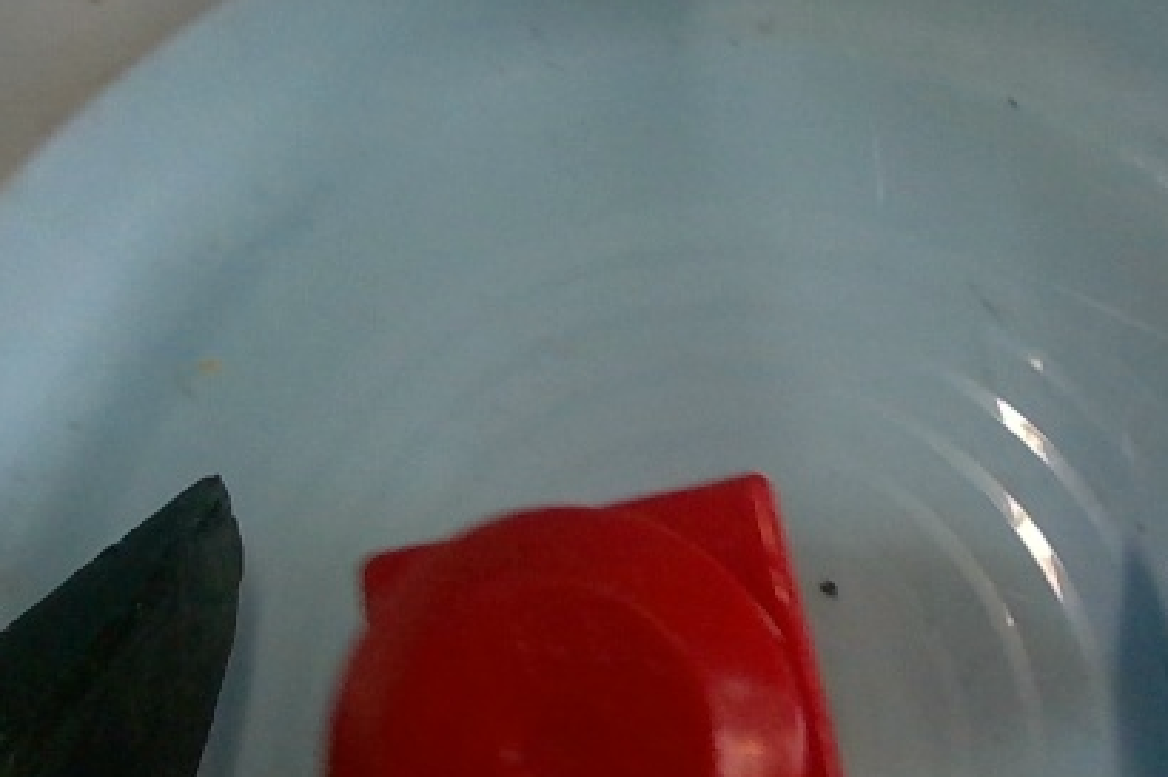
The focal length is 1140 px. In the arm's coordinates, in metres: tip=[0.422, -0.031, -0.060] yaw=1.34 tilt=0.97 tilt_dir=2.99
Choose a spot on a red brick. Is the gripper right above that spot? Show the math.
Red brick: at (588, 710)
Going straight down, the gripper lands at: (712, 521)
Error right in the image ≈ -0.007 m
Error up in the image ≈ -0.018 m
Image right, in the arm's axes = (cos(yaw), sin(yaw)) = (cos(1.34), sin(1.34)) = (0.229, 0.973)
Image up, in the arm's axes = (-sin(yaw), cos(yaw)) = (-0.973, 0.229)
Move = error right × image right + error up × image up = -0.007 × (0.229, 0.973) + (-0.018) × (-0.973, 0.229) = (0.016, -0.011) m
Goal = tip + move = (0.422, -0.031) + (0.016, -0.011) = (0.438, -0.042) m
Length of the move = √(0.016² + (-0.011)²) = 0.019 m
Lined up (within 0.02 m)? 0.019 < 0.02, so yes
